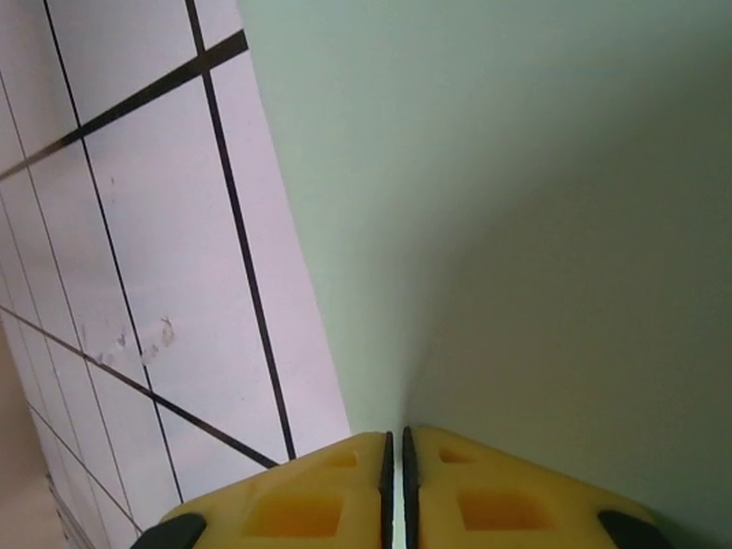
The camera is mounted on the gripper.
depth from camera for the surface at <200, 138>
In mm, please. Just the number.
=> 125
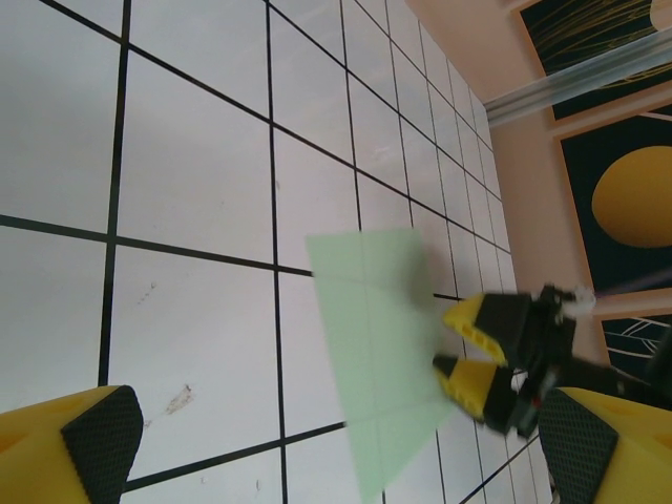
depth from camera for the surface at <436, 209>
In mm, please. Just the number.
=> 491
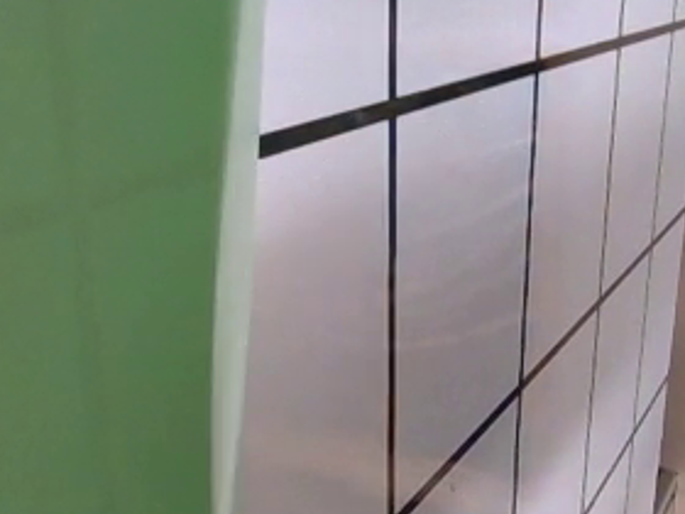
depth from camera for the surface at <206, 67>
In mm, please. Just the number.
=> 150
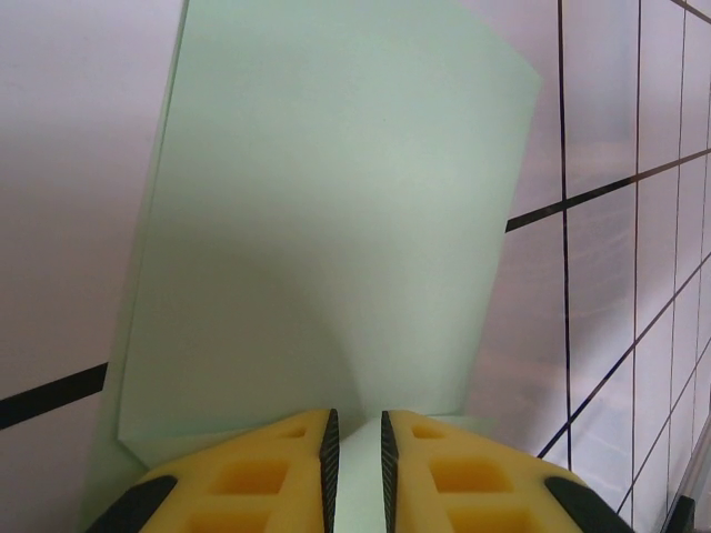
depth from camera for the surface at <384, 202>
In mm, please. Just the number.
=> 106
